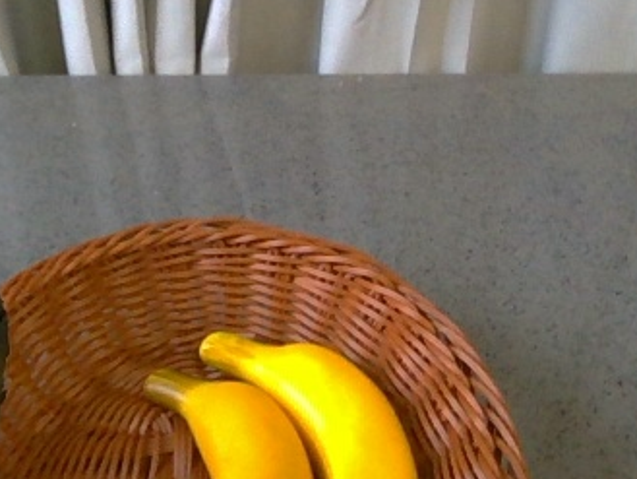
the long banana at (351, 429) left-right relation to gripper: right
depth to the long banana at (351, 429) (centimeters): 28.7
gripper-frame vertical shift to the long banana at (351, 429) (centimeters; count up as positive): -16.5
